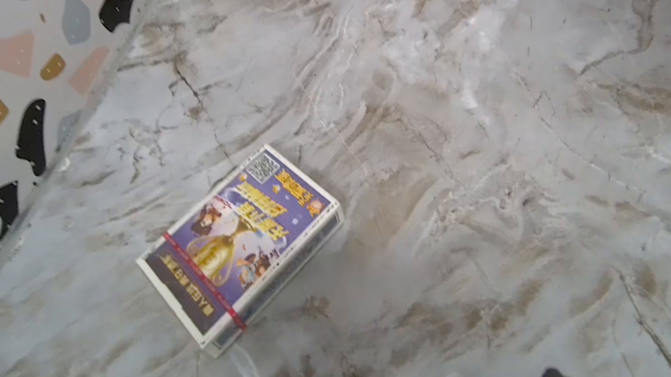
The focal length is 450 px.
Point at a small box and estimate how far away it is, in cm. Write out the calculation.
Pixel: (218, 265)
Endpoints: (198, 204), (281, 287)
Span in the image = √((281 - 198)² + (287 - 204)²) = 117 px
True span ≈ 6.0 cm
Depth = focal length · true span / span in the image = 450 · 6.0 / 117 = 23.1 cm
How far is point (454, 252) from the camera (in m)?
0.22
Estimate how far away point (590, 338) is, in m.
0.19
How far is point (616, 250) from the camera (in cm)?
20.6
